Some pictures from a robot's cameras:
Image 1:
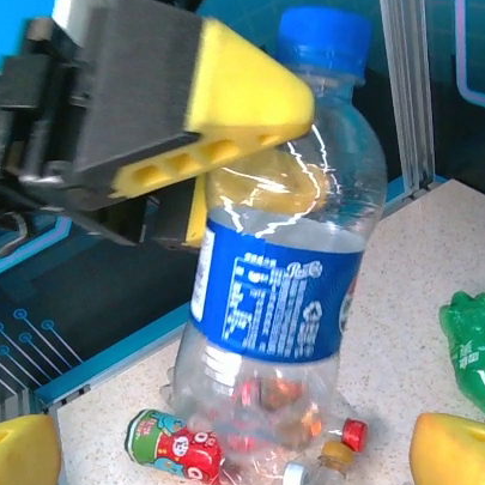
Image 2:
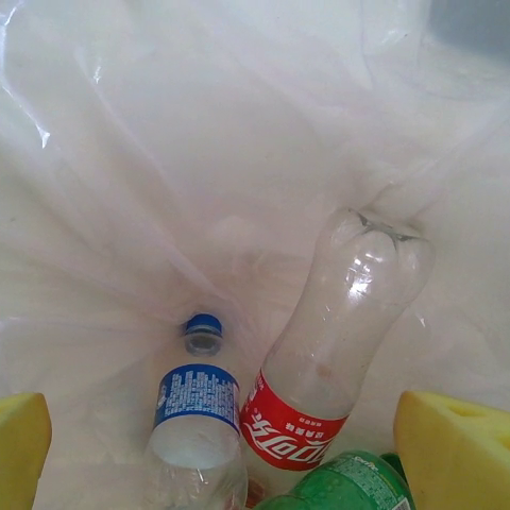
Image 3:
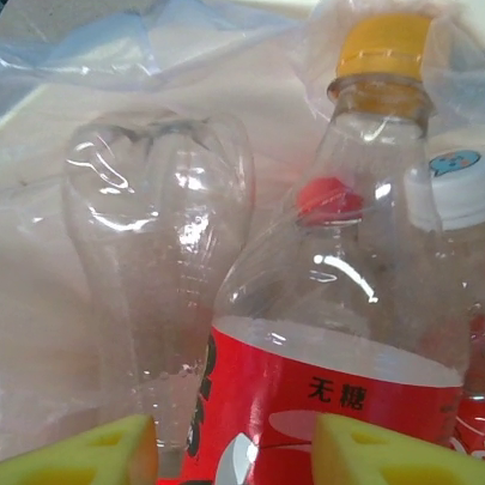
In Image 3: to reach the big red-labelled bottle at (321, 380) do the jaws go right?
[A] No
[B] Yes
[B] Yes
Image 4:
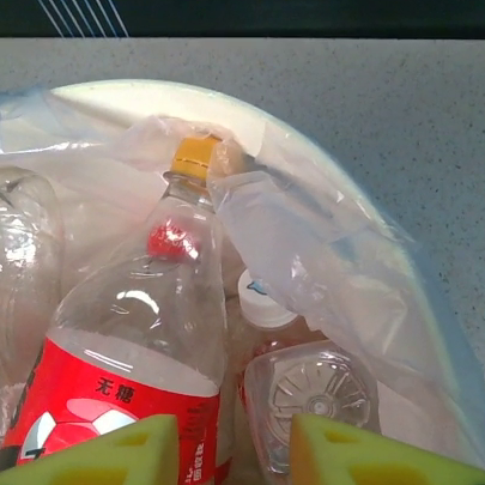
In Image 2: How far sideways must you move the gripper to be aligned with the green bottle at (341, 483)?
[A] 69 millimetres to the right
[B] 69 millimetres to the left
[A] 69 millimetres to the right
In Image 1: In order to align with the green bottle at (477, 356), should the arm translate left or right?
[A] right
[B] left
[A] right
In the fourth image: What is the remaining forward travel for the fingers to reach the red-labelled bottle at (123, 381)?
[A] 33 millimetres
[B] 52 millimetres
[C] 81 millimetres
[B] 52 millimetres
